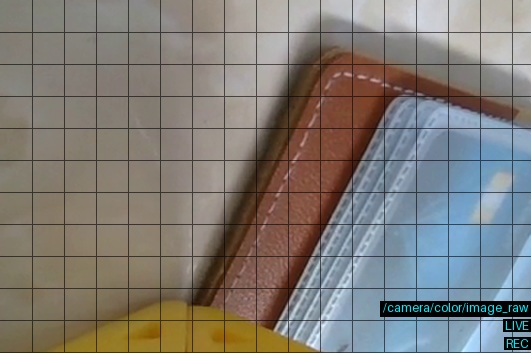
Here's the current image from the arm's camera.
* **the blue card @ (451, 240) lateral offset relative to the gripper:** 5.1 centimetres right
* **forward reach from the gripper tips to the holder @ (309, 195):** 0.7 centimetres
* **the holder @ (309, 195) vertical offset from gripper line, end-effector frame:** 2.3 centimetres up
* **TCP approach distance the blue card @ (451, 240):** 2.0 centimetres
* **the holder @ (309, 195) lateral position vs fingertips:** 1.9 centimetres right
